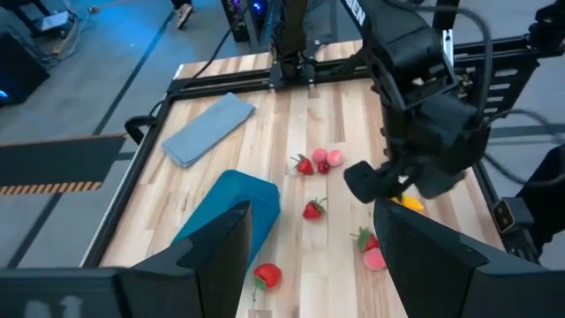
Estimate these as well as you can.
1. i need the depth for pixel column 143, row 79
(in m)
approximately 2.626 meters
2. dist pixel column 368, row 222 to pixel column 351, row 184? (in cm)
approximately 11.8 centimeters
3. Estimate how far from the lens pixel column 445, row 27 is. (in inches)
approximately 24.9 inches
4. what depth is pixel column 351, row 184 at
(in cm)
approximately 43.3 centimeters
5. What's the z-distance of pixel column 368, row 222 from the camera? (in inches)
approximately 20.1 inches
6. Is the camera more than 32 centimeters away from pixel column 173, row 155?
yes
